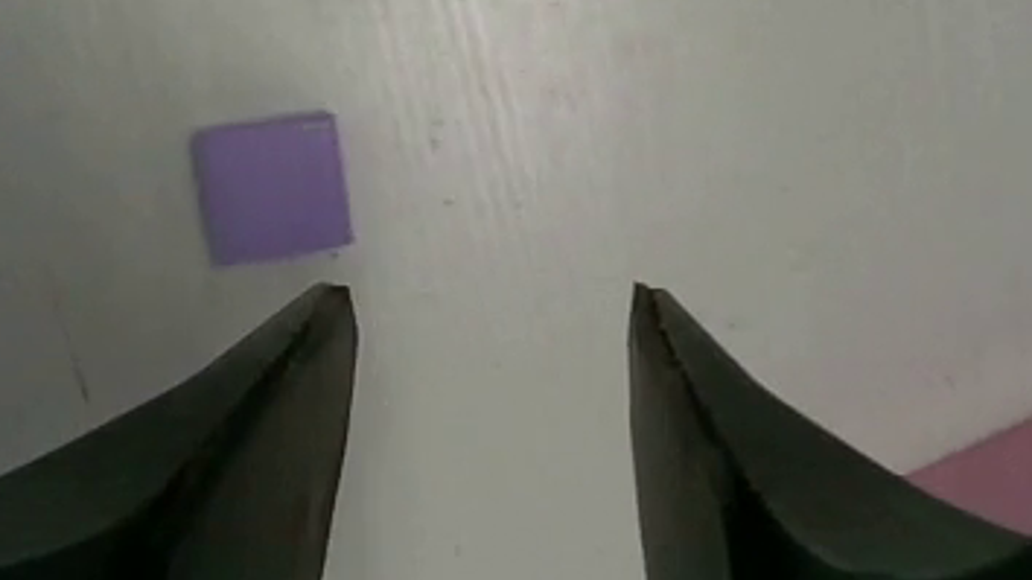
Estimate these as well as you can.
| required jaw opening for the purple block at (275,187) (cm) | 3.0 |
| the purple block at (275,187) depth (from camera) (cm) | 24.8 |
